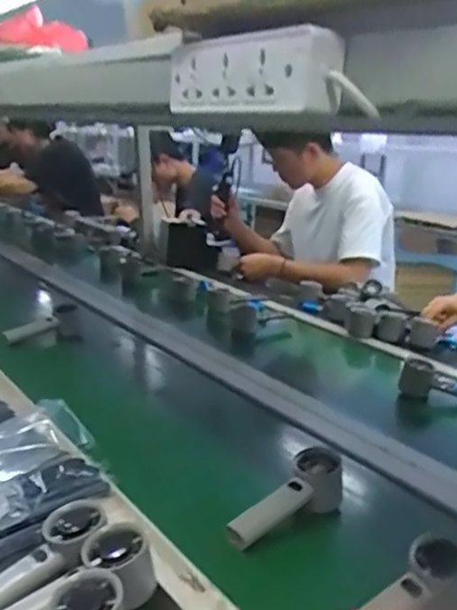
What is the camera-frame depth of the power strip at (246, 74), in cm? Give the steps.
Edges: (170, 70), (343, 69)
True size parallel to the image plane ≈ 12.4 cm
Apparent size = √((343 − 170)² + (70 − 69)²) = 173 px
Focal length ≈ 640 px
Depth = focal length × true size ÷ apparent size = 640 × 12.4 ÷ 173 = 45.9 cm
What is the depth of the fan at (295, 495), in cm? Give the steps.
Edges: (226, 524), (342, 475)
True size parallel to the image plane ≈ 14.3 cm
Apparent size = √((342 − 226)² + (524 − 475)²) = 126 px
Depth = focal length × true size ÷ apparent size = 640 × 14.3 ÷ 126 = 72.6 cm
